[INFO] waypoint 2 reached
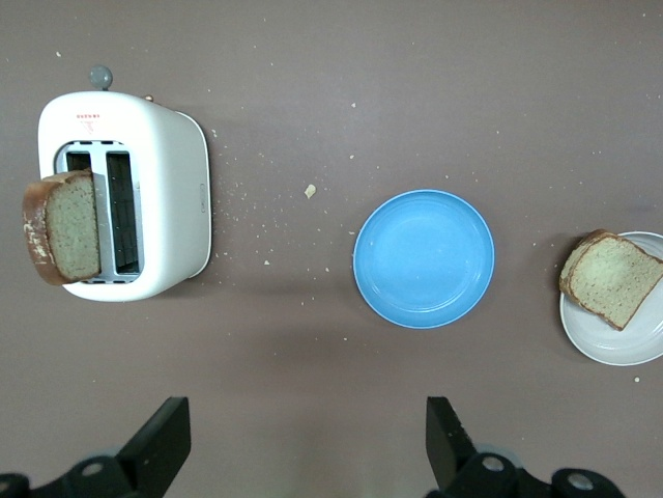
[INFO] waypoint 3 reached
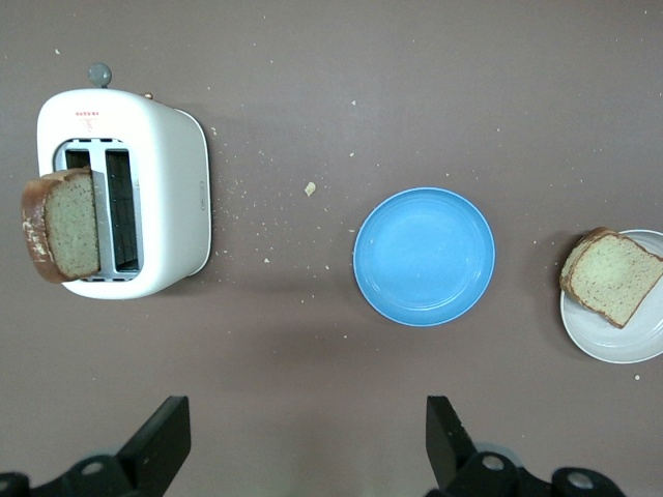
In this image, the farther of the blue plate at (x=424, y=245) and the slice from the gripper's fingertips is the blue plate.
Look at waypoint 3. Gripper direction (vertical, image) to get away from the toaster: down.
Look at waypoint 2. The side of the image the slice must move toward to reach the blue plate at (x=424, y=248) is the right.
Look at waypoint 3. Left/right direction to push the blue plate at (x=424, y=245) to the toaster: left.
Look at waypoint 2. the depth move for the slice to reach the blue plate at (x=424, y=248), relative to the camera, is farther
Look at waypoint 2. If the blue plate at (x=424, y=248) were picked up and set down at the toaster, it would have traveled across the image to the left.
